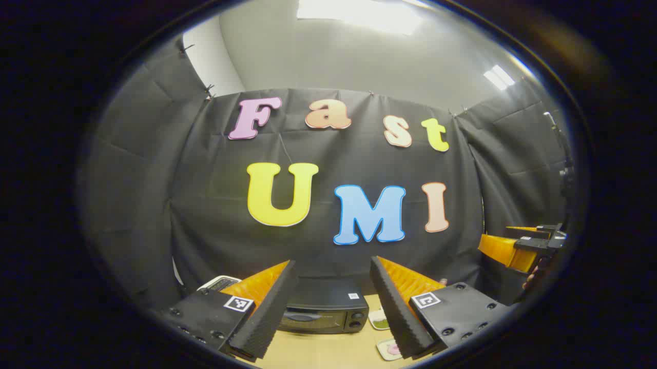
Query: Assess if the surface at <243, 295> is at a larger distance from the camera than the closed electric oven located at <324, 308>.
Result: Nope
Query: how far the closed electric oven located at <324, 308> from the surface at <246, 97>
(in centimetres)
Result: About 132.2 centimetres apart.
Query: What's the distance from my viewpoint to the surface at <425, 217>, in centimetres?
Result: Maybe 76.9 centimetres.
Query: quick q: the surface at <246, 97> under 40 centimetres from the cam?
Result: Nope
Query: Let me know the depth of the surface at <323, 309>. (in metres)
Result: Looks like 0.355 metres.
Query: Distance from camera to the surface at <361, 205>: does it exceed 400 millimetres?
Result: Yep
